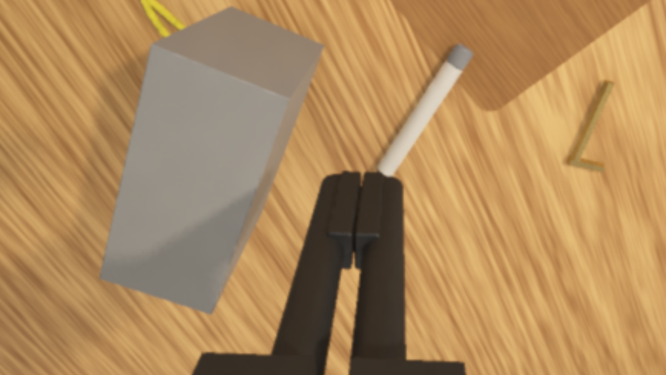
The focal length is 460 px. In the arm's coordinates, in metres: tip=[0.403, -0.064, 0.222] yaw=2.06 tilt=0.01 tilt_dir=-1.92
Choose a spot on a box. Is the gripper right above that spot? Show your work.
Box: at (204, 154)
Going straight down, the gripper lands at: (378, 81)
Error right in the image ≈ -0.072 m
Error up in the image ≈ -0.006 m
Image right, in the arm's axes = (cos(yaw), sin(yaw)) = (cos(2.06), sin(2.06)) = (-0.470, 0.883)
Image up, in the arm's axes = (-sin(yaw), cos(yaw)) = (-0.883, -0.470)
Move = error right × image right + error up × image up = -0.072 × (-0.470, 0.883) + (-0.006) × (-0.883, -0.470) = (0.039, -0.061) m
New position = tip + move = (0.403, -0.064) + (0.039, -0.061) = (0.442, -0.125) m
Distance to move = √(0.039² + (-0.061)²) = 0.072 m
Lined up (within 0.02 m)? 0.072 ≥ 0.02, so no
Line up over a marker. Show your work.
Marker: at (425, 109)
Going straight down, the gripper lands at: (378, 81)
Error right in the image ≈ 0.029 m
Error up in the image ≈ -0.013 m
Image right, in the arm's axes = (cos(yaw), sin(yaw)) = (cos(2.06), sin(2.06)) = (-0.470, 0.883)
Image up, in the arm's axes = (-sin(yaw), cos(yaw)) = (-0.883, -0.470)
Move = error right × image right + error up × image up = 0.029 × (-0.470, 0.883) + (-0.013) × (-0.883, -0.470) = (-0.002, 0.032) m
New position = tip + move = (0.403, -0.064) + (-0.002, 0.032) = (0.401, -0.032) m
Distance to move = √((-0.002)² + 0.032²) = 0.032 m
Lined up to begin with (within 0.02 m)? 0.032 ≥ 0.02, so no
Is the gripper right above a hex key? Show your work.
Hex key: at (588, 131)
Going straight down, the gripper lands at: (378, 81)
Error right in the image ≈ 0.133 m
Error up in the image ≈ -0.025 m
Image right, in the arm's axes = (cos(yaw), sin(yaw)) = (cos(2.06), sin(2.06)) = (-0.470, 0.883)
Image up, in the arm's axes = (-sin(yaw), cos(yaw)) = (-0.883, -0.470)
Move = error right × image right + error up × image up = 0.133 × (-0.470, 0.883) + (-0.025) × (-0.883, -0.470) = (-0.040, 0.129) m
New position = tip + move = (0.403, -0.064) + (-0.040, 0.129) = (0.363, 0.065) m
Distance to move = √((-0.040)² + 0.129²) = 0.135 m
Lined up (within 0.02 m)? 0.135 ≥ 0.02, so no
